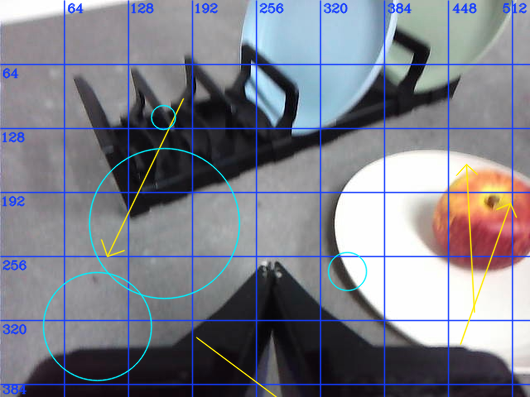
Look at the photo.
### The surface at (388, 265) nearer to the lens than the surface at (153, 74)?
yes

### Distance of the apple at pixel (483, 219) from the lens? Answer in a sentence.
It's about 26.4 cm away.

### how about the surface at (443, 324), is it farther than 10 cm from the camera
yes

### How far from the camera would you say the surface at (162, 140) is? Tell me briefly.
37.5 cm, roughly.

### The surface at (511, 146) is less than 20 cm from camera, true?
no

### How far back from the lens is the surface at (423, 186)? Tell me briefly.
Roughly 35.5 cm.

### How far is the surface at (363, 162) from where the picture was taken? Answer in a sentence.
The surface at (363, 162) sits about 39.3 cm away.

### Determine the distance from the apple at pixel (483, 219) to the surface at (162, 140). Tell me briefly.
roughly 28.8 cm

